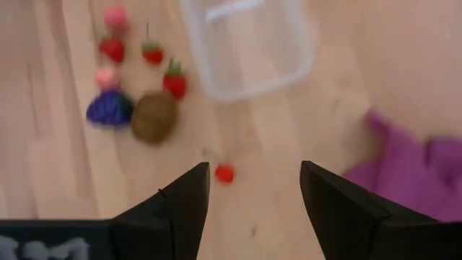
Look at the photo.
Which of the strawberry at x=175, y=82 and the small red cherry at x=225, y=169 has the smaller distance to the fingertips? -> The small red cherry
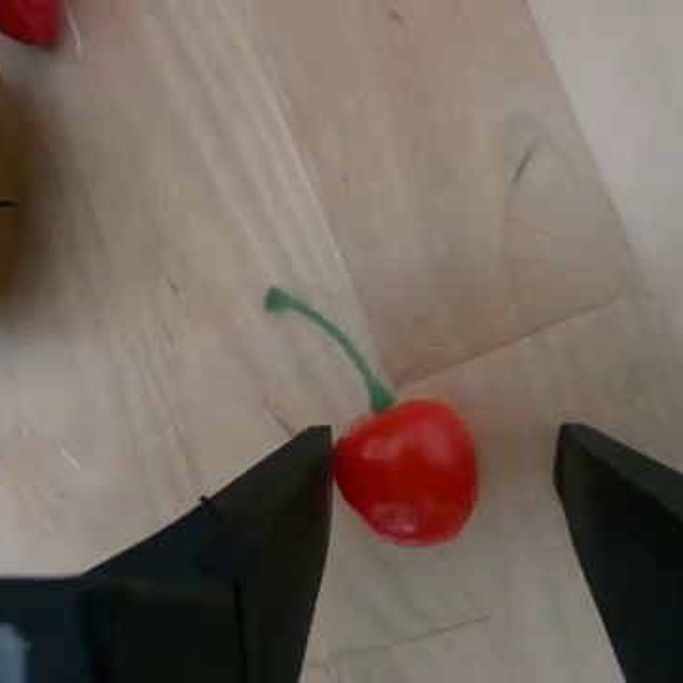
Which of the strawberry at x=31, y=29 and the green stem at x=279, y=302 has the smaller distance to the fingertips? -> The green stem
